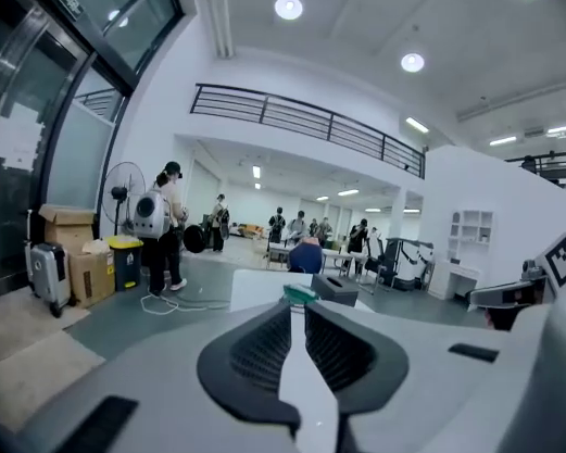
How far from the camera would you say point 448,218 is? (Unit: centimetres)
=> 272.1cm
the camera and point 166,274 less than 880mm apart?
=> no
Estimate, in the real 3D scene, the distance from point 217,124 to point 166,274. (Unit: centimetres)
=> 275.7cm
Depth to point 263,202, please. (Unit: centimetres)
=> 626.4cm
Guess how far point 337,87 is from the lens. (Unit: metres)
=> 3.242m
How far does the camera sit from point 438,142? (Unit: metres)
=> 4.186m
